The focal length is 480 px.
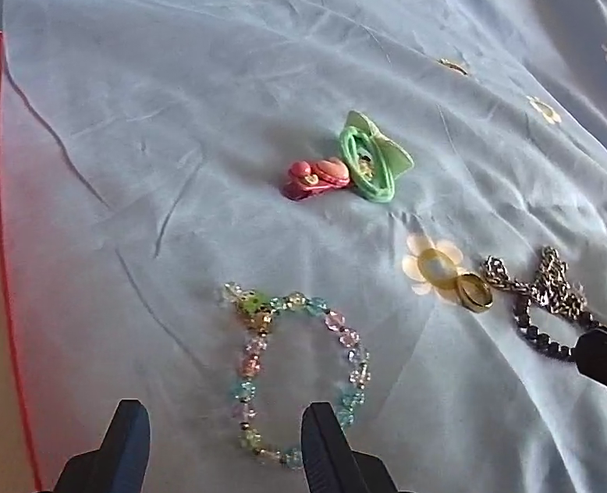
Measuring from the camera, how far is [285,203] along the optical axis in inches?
9.34

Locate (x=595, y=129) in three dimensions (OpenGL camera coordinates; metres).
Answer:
(0.401, 0.165, -0.554)

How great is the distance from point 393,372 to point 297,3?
319 mm

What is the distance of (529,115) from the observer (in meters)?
0.380

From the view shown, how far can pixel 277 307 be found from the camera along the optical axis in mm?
191

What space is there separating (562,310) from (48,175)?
0.292m

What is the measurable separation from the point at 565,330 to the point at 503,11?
49.2cm

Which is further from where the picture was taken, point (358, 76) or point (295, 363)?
point (358, 76)

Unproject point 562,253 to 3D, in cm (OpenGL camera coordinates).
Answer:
(18.0, 0.0, -29.7)

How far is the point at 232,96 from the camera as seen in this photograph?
11.09 inches

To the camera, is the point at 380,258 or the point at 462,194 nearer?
the point at 380,258

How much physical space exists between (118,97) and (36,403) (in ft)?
0.608

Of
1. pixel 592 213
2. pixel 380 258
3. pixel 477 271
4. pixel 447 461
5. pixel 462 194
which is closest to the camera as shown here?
pixel 447 461

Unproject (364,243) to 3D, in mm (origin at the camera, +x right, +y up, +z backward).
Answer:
(30, 2, -236)

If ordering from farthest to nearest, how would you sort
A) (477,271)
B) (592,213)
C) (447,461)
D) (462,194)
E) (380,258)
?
1. (592,213)
2. (462,194)
3. (477,271)
4. (380,258)
5. (447,461)

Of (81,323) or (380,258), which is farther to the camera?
(380,258)

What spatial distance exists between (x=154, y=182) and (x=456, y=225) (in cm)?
17.0

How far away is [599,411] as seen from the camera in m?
0.210

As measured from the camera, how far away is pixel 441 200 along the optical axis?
0.285 metres

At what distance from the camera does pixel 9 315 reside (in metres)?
0.127

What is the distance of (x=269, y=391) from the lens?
16.8 centimetres

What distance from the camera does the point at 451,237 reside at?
26.6cm

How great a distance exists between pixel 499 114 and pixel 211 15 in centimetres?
24.1
